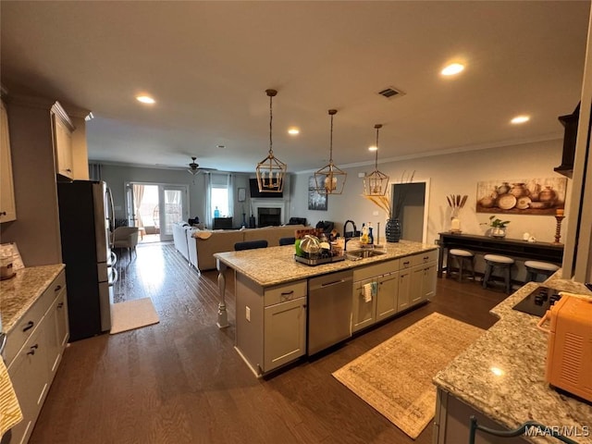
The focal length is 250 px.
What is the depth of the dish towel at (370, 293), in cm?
276.6
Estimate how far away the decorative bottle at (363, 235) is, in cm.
335.2
